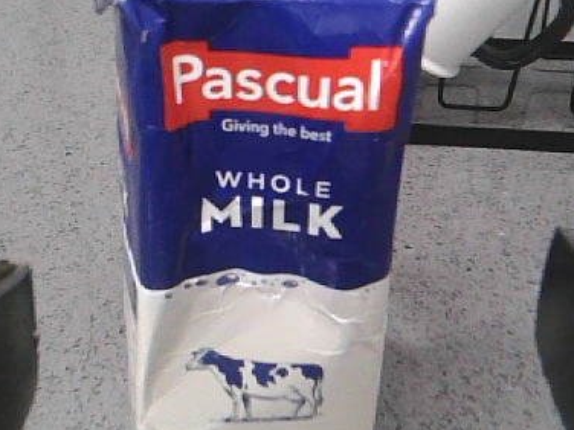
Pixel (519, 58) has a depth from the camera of 42.8 centimetres.
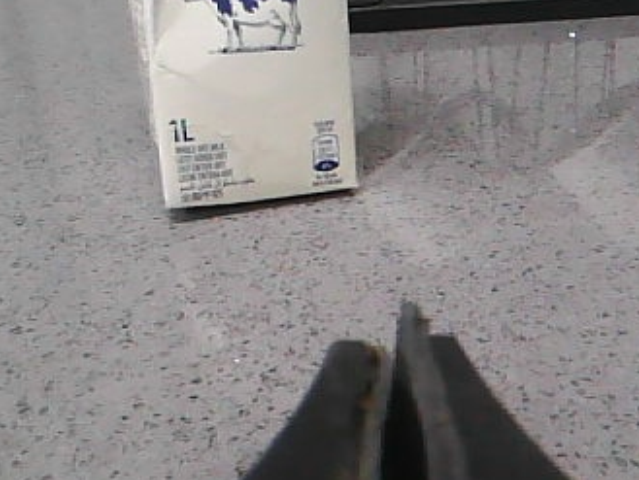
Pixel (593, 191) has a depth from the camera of 35.7 centimetres.
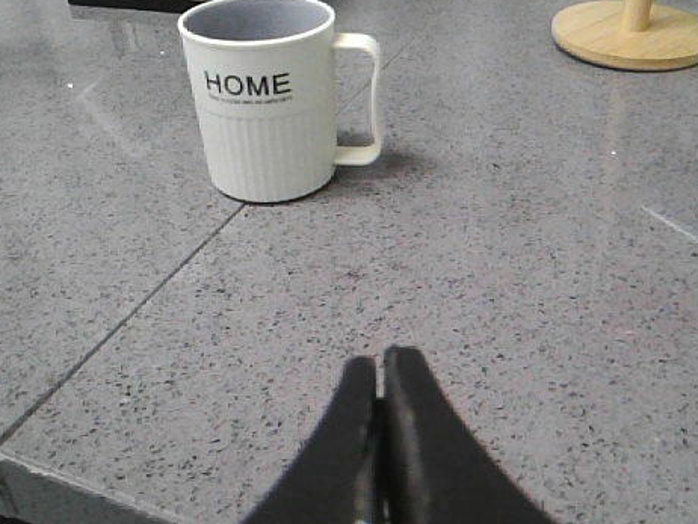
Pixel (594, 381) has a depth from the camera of 30.4 centimetres.
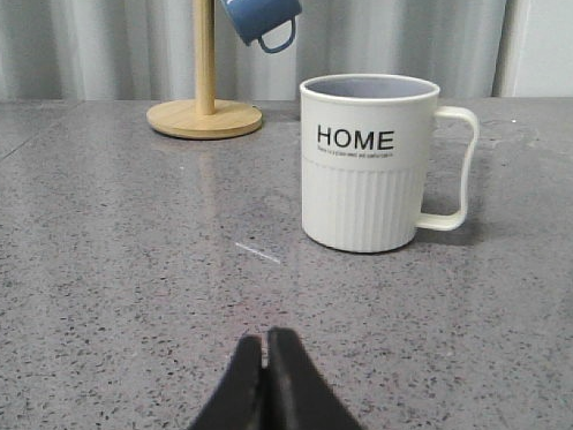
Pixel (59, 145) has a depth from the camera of 56.5 centimetres.
